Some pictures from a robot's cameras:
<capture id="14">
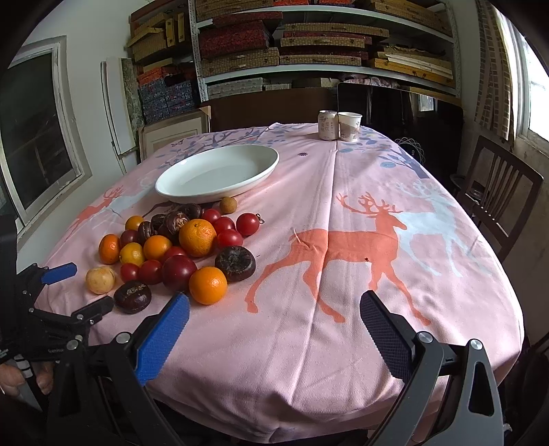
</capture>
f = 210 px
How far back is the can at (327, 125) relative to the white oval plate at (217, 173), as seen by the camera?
11.7 cm
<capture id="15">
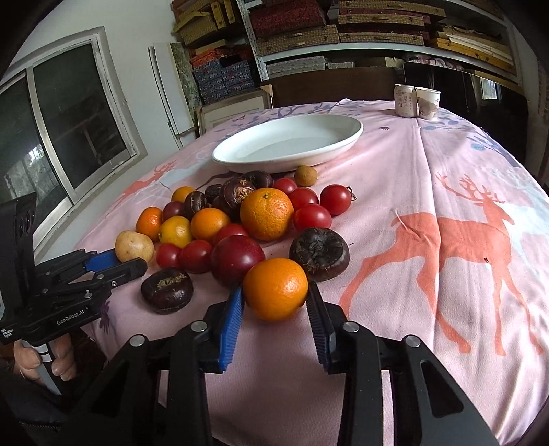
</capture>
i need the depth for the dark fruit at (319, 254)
13.8 cm
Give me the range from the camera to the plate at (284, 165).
24.2 cm
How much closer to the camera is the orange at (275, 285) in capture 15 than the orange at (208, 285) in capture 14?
7.3 cm
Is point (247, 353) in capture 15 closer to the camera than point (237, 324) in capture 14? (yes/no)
Yes
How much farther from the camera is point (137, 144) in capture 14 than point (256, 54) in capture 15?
33.6 cm
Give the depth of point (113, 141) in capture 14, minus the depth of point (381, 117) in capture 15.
69.4 cm
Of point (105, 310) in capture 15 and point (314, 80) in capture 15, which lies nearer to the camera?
Point (105, 310) in capture 15
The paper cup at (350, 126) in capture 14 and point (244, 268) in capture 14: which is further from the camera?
The paper cup at (350, 126) in capture 14
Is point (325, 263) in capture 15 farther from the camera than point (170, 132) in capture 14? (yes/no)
No
